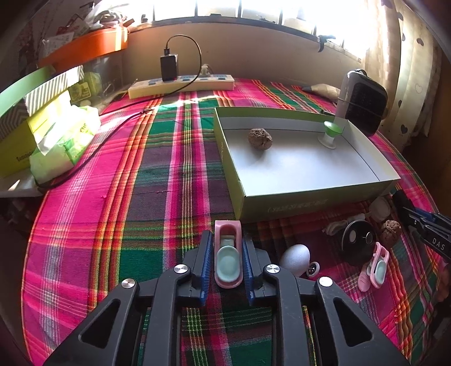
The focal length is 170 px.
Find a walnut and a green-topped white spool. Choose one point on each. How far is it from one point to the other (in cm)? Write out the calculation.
Walnut: at (259, 138), depth ≈ 18.4 cm
Green-topped white spool: at (329, 132), depth ≈ 21.0 cm
Gap across the image ≈ 11.7 cm
Depth gap = 21.0 − 18.4 = 2.6 cm
Total distance = √(gap across the image² + depth gap²) = √(11.7² + 2.6²) = 12.0 cm
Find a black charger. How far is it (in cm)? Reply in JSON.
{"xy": [169, 67], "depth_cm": 31.1}
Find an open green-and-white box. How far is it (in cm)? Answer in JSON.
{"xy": [310, 194], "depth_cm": 12.0}
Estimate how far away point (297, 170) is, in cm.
18.5
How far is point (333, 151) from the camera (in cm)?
22.1
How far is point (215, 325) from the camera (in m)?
0.089
